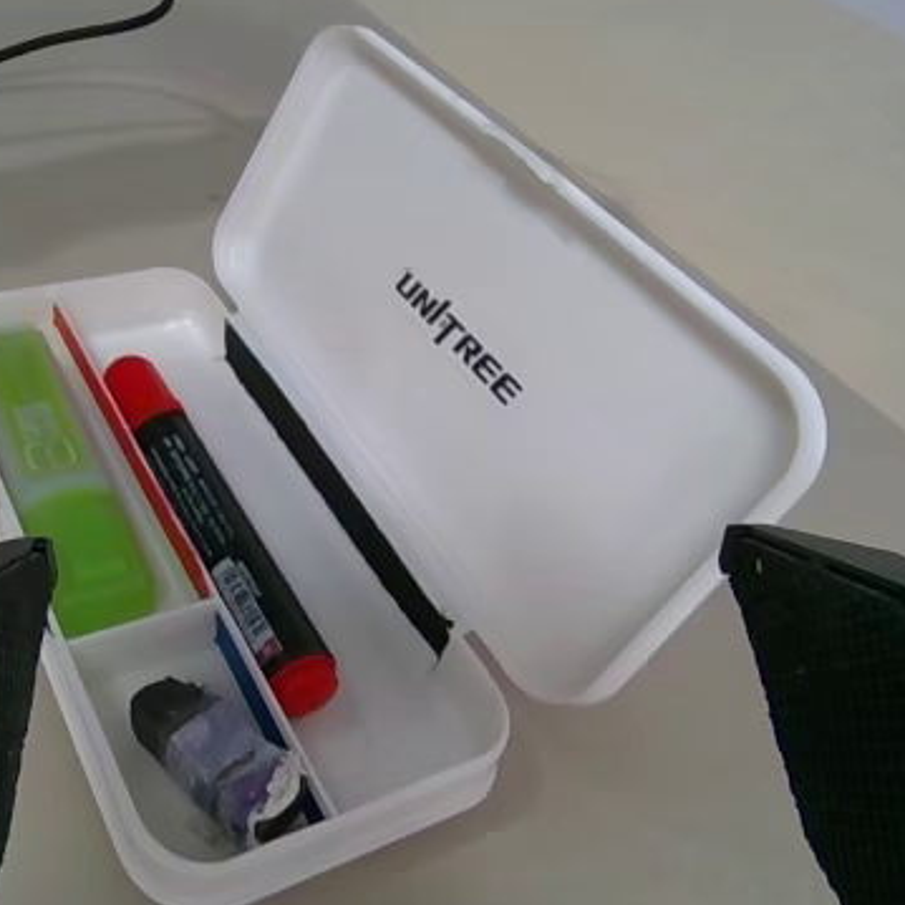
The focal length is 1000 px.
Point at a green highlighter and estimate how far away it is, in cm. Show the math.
Pixel: (64, 497)
Opposite edges: (10, 493), (97, 460)
Apparent size = √((97 − 10)² + (493 − 460)²) = 93 px
Physical size ≈ 2.3 cm
Distance from the camera = focal length × physical size ÷ apparent size = 1000 × 2.3 ÷ 93 = 24.7 cm
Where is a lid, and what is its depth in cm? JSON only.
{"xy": [545, 409], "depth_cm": 22.0}
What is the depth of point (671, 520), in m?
0.193
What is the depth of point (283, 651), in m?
0.213
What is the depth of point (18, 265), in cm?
34.4
